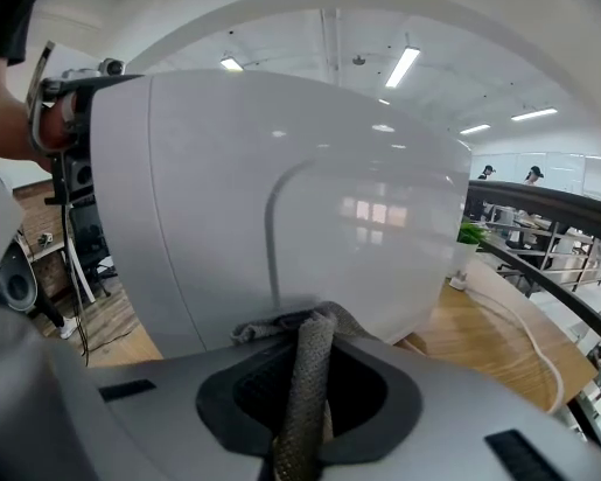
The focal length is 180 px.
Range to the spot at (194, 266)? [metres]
0.096 metres
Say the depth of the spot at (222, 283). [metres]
0.098 metres
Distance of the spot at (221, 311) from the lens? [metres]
0.101 metres
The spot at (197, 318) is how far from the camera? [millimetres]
99 millimetres
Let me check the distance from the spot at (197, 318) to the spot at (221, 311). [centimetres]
1.7 centimetres
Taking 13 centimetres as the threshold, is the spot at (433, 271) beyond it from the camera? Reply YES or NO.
YES
